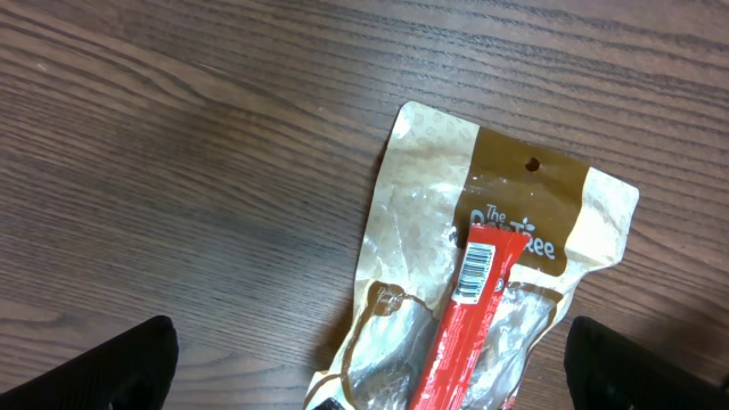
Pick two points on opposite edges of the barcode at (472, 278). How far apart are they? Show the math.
Physical span ~ 3.3 cm
Opposite edges: (465, 302), (483, 243)
Apparent span = sqrt((483 - 465)**2 + (302 - 243)**2) = 62 px
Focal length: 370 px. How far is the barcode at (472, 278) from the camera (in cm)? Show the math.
Distance from the camera = focal length * physical span / apparent span = 370 * 3.3 / 62 = 19.7 cm
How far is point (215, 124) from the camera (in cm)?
19.0
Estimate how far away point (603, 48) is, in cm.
19.2
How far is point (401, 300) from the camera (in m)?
0.216
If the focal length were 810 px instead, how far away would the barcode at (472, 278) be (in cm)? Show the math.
Distance from the camera = focal length * physical span / apparent span = 810 * 3.3 / 62 = 43.1 cm
